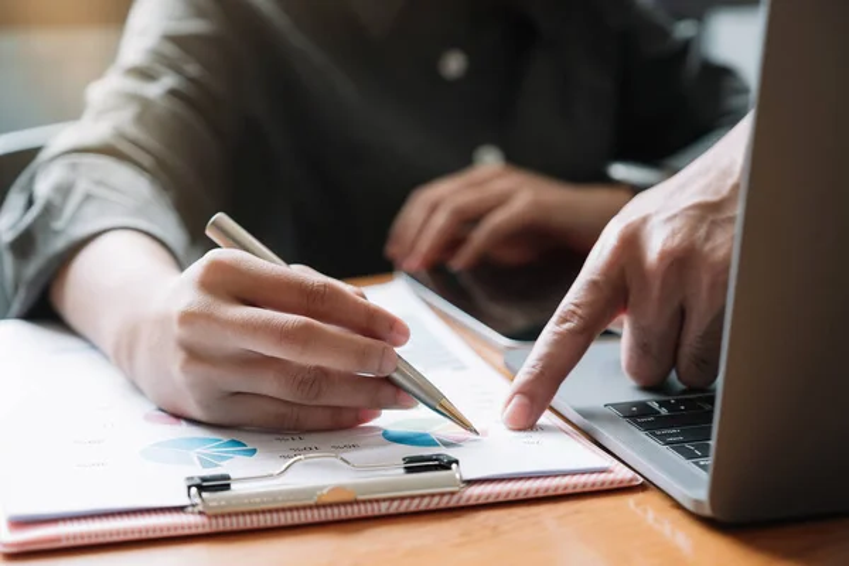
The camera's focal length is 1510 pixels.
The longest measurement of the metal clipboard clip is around 106 millimeters.
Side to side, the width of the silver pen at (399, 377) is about 10 millimeters.
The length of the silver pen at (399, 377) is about 148 millimeters.
